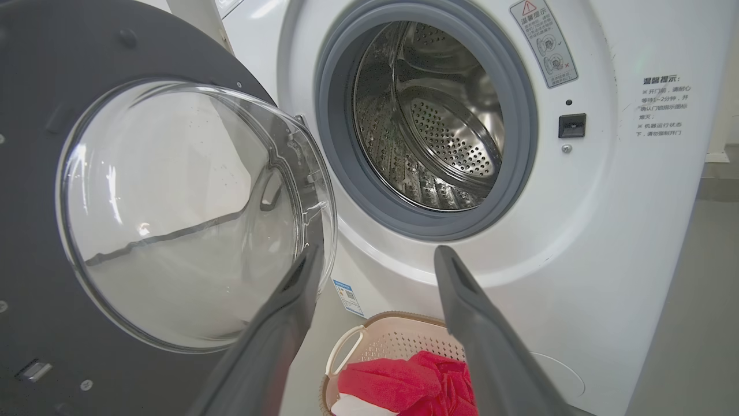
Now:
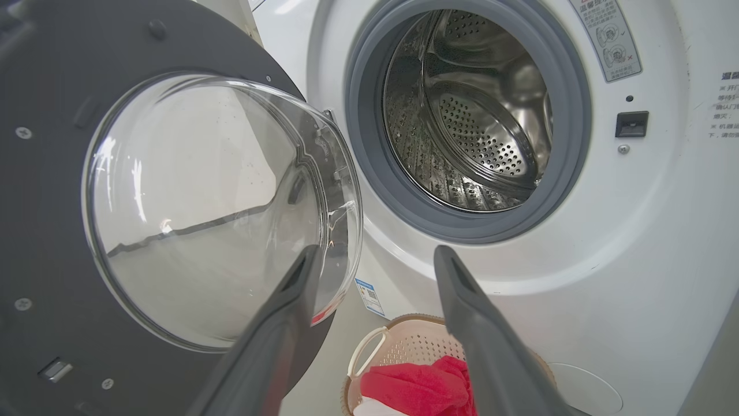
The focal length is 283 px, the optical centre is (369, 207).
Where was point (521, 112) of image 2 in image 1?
[486, 116]
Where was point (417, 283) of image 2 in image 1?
[392, 282]
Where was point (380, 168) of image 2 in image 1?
[353, 171]
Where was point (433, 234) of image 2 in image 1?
[405, 233]
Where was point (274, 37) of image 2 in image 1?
[245, 44]
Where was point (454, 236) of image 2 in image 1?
[425, 234]
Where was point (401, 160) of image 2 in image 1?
[374, 163]
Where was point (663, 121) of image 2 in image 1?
[598, 122]
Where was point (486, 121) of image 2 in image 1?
[456, 125]
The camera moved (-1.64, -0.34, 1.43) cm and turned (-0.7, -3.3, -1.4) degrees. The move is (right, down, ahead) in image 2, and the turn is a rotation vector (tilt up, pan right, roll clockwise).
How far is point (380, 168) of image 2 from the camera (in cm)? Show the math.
Match in image 1: (353, 171)
Lens distortion: small
With the camera's turn undone = (353, 171) rotated by (0.7, 3.3, 1.4) degrees = (370, 167)
Shift in x = 370 - 380 = -10 px
Pixels from centre = 370 - 369 = 1 px
Depth = (focal length * move right - pixels from centre * move ahead) / shift = (283 * (-1.64) - 1 * 1.43) / (-10) = (-464.12 - 1.43) / (-10) = -465.55 / (-10) = 46.6 cm
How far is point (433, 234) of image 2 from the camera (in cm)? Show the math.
Match in image 1: (405, 233)
Lens distortion: small
With the camera's turn undone = (405, 233) rotated by (0.7, 3.3, 1.4) degrees = (421, 231)
Shift in x = 421 - 433 = -12 px
Pixels from centre = 421 - 369 = 52 px
Depth = (focal length * move right - pixels from centre * move ahead) / shift = (283 * (-1.64) - 52 * 1.43) / (-12) = (-464.12 - 74.36) / (-12) = -538.48 / (-12) = 44.9 cm
